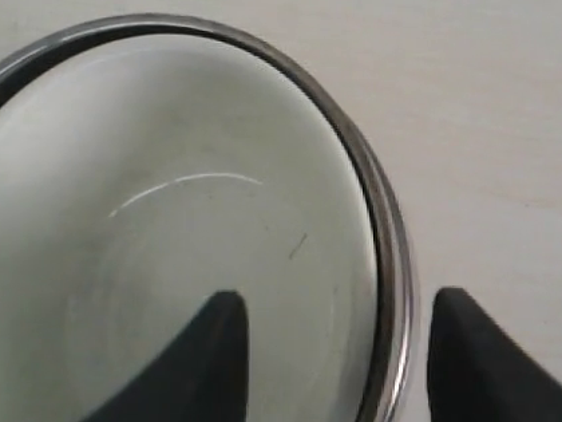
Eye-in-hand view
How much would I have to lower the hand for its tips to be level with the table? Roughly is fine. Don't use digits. Ten centimetres
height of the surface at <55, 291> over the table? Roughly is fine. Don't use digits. Five centimetres
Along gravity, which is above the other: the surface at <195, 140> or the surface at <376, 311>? The surface at <376, 311>
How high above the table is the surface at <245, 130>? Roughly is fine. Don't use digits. Six centimetres
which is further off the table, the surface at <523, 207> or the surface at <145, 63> The surface at <145, 63>
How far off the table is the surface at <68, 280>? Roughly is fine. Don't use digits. Four centimetres
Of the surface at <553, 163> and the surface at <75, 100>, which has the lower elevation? The surface at <553, 163>
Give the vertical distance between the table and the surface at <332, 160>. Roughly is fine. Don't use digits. Eight centimetres
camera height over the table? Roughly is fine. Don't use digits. Twenty-two centimetres
